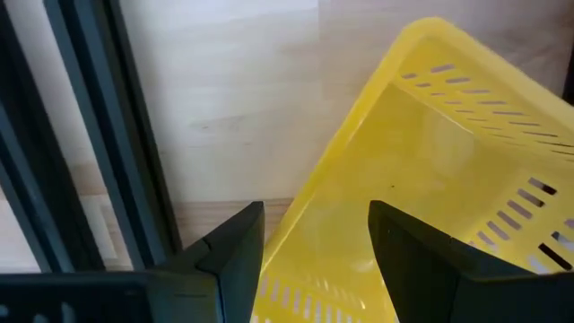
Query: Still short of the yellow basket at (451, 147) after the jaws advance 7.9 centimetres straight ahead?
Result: no
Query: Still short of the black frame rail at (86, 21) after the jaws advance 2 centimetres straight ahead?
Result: yes
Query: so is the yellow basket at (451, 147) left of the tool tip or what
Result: no
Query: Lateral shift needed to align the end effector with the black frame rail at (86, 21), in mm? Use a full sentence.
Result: Seen from the wrist camera, the black frame rail at (86, 21) is offset from the fingertips by 93 millimetres left.
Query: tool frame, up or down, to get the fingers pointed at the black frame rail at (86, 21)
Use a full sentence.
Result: For pointing at the black frame rail at (86, 21), the required vertical shift in the end effector's frame is up.
